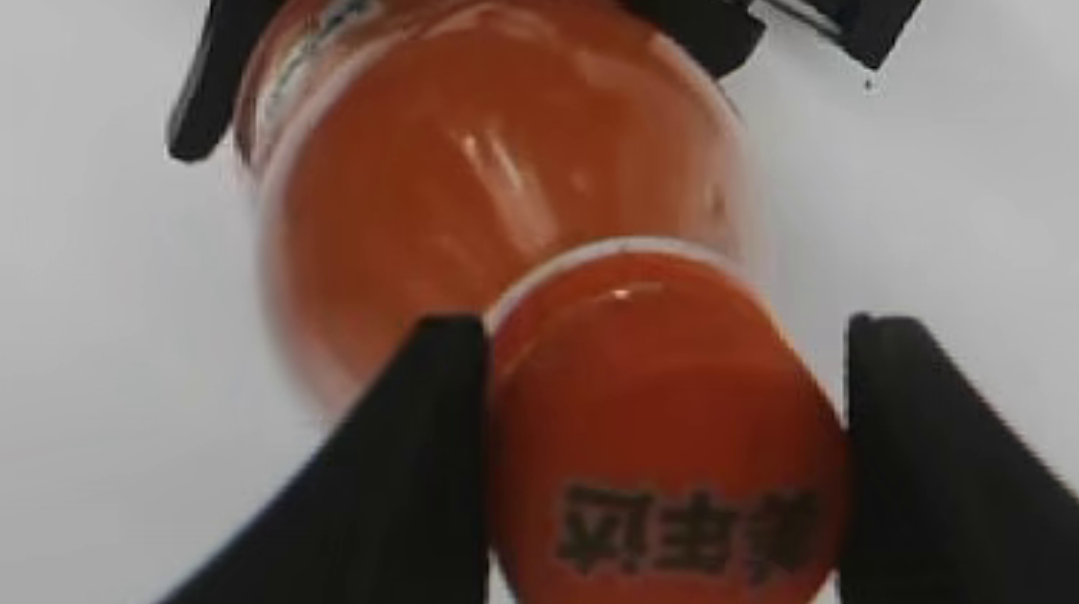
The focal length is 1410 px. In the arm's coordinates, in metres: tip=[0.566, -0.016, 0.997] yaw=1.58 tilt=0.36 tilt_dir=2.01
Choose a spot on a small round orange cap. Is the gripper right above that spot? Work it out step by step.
Small round orange cap: at (663, 441)
Where the gripper would land: (672, 431)
Error right in the image ≈ -0.005 m
Error up in the image ≈ 0.007 m
Image right, in the arm's axes = (cos(yaw), sin(yaw)) = (cos(1.58), sin(1.58)) = (-0.009, 1.000)
Image up, in the arm's axes = (-sin(yaw), cos(yaw)) = (-1.000, -0.009)
Move = error right * image right + error up * image up = -0.005 * (-0.009, 1.000) + 0.007 * (-1.000, -0.009) = (-0.007, -0.005) m
New position = tip + move = (0.566, -0.016) + (-0.007, -0.005) = (0.559, -0.021) m
Length of the move = sqrt((-0.007)^2 + (-0.005)^2) = 0.009 m
Lined up (within 0.02 m)? 0.009 < 0.02, so yes
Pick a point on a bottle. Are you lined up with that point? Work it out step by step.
Bottle: at (470, 139)
Where the gripper would land: (672, 431)
Error right in the image ≈ -0.008 m
Error up in the image ≈ 0.016 m
Image right, in the arm's axes = (cos(yaw), sin(yaw)) = (cos(1.58), sin(1.58)) = (-0.009, 1.000)
Image up, in the arm's axes = (-sin(yaw), cos(yaw)) = (-1.000, -0.009)
Move = error right * image right + error up * image up = -0.008 * (-0.009, 1.000) + 0.016 * (-1.000, -0.009) = (-0.016, -0.008) m
New position = tip + move = (0.566, -0.016) + (-0.016, -0.008) = (0.550, -0.024) m
Length of the move = sqrt((-0.016)^2 + (-0.008)^2) = 0.018 m
Lined up (within 0.02 m)? 0.018 < 0.02, so yes
